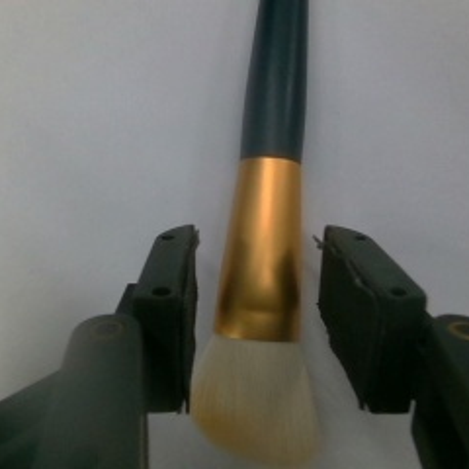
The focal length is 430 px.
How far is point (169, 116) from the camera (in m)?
0.127
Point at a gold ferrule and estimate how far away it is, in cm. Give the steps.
Pixel: (258, 292)
Endpoints: (255, 338), (271, 157)
Size in pixels = √((271 − 255)² + (338 − 157)²) = 182 px
Actual size ≈ 4.6 cm
Depth = focal length × actual size / size in pixels = 430 × 4.6 / 182 = 10.9 cm
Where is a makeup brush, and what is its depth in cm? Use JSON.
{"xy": [253, 407], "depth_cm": 10.0}
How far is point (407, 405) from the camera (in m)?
0.075
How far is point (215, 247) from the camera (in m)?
0.124
